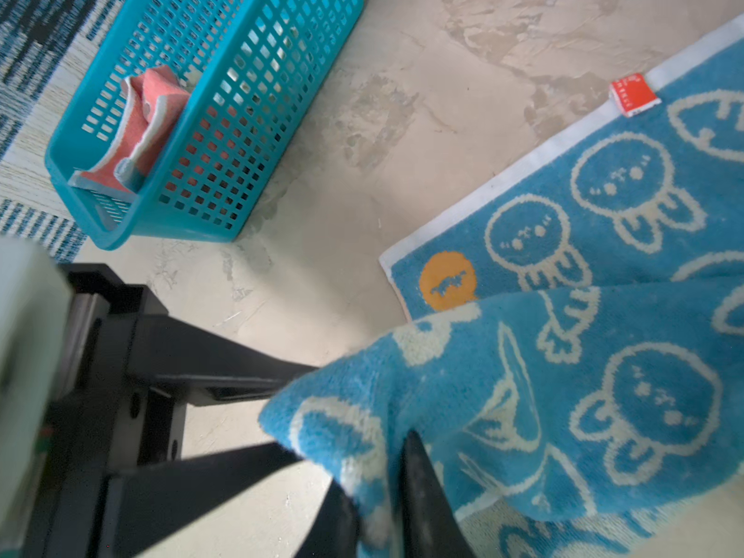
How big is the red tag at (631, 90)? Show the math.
True size: about 2.3 cm
Edge pixels: (625, 77), (641, 111)
Size in pixels = sqrt((641 - 625)^2 + (111 - 77)^2) = 38 px
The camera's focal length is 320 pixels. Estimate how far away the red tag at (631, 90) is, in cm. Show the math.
Depth = focal length * true size / size in pixels = 320 * 2.3 / 38 = 19.4 cm
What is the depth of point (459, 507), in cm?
14.6
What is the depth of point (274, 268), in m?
0.30
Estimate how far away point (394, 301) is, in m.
0.23
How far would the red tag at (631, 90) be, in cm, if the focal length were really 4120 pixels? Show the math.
Depth = focal length * true size / size in pixels = 4120 * 2.3 / 38 = 249.4 cm
